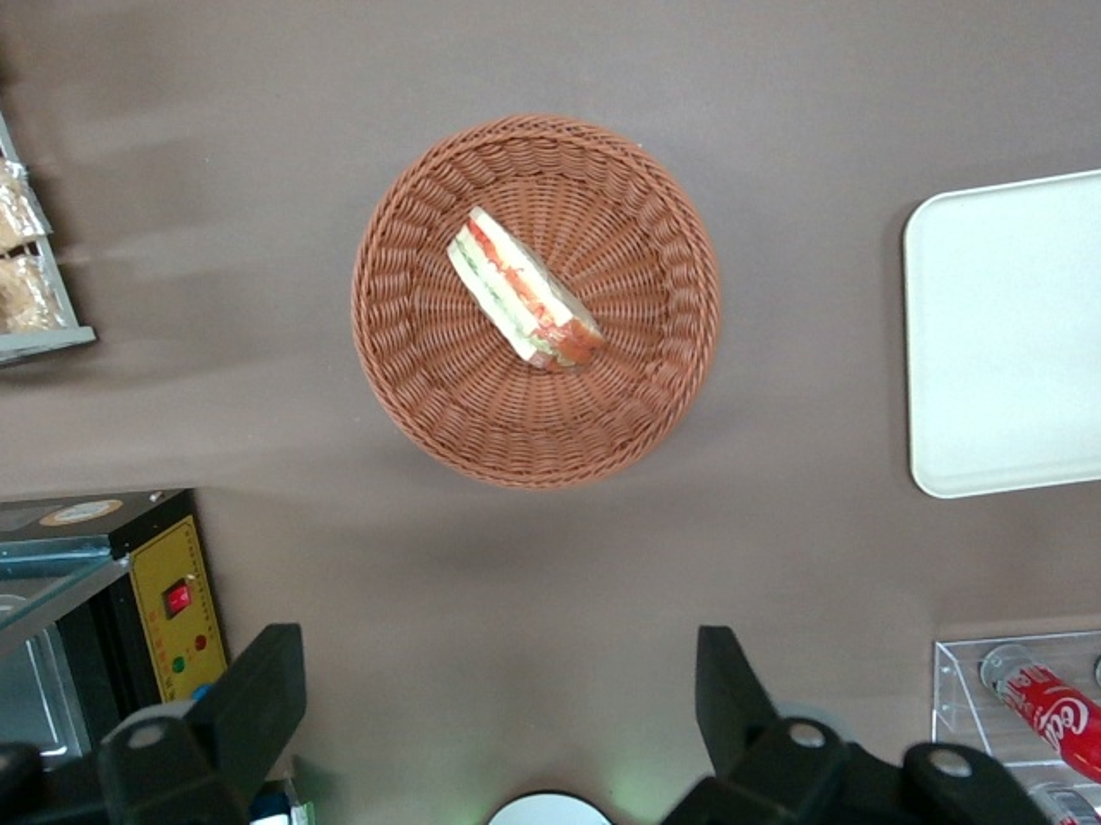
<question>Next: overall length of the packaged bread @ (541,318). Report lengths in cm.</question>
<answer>around 14.6 centimeters</answer>
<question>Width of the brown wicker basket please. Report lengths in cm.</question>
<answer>around 28.9 centimeters</answer>
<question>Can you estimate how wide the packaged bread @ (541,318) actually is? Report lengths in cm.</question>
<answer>around 5.4 centimeters</answer>
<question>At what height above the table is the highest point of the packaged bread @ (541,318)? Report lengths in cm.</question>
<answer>around 13.1 centimeters</answer>
